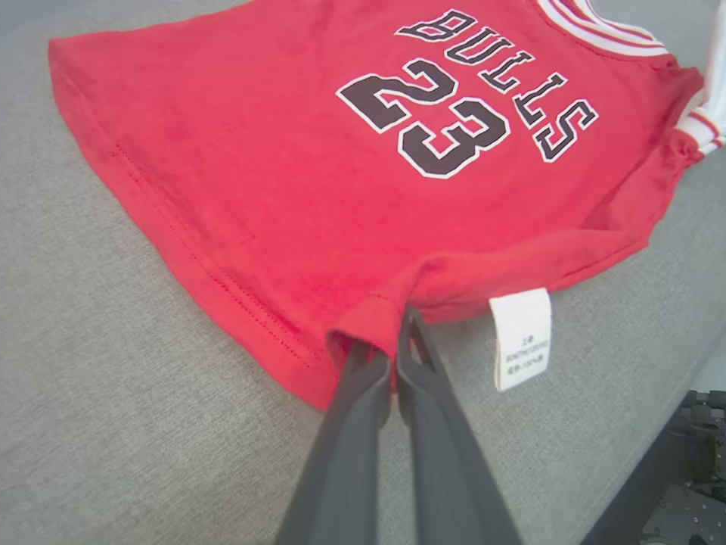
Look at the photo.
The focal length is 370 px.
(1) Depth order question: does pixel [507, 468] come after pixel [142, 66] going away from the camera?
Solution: no
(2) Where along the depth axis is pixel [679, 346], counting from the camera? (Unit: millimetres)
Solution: approx. 207 mm
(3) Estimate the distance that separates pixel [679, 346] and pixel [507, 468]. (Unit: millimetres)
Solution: approx. 138 mm
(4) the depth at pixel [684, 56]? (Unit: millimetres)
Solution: approx. 342 mm
